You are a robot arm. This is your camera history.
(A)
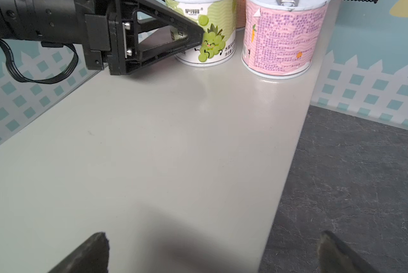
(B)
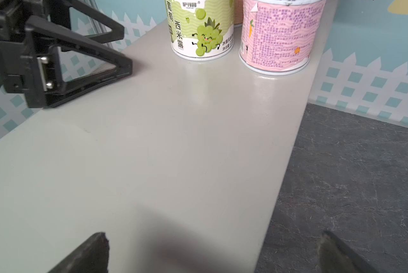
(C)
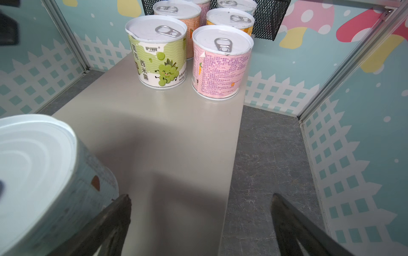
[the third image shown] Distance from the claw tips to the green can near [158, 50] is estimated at fifteen centimetres.
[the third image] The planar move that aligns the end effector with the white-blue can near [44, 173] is seven centimetres left and four centimetres up.
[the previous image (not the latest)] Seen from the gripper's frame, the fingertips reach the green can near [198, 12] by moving one centimetre left, eight centimetres up and sixteen centimetres forward.
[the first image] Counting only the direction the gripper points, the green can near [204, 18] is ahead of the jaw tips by sixteen centimetres.
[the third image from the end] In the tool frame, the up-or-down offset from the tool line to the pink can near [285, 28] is seven centimetres up.
